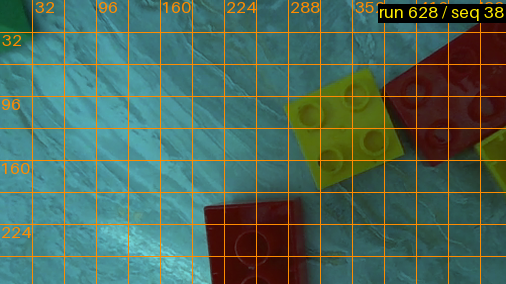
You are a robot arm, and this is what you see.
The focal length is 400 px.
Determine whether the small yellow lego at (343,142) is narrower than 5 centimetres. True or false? true
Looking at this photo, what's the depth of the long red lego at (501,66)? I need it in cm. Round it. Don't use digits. twelve centimetres
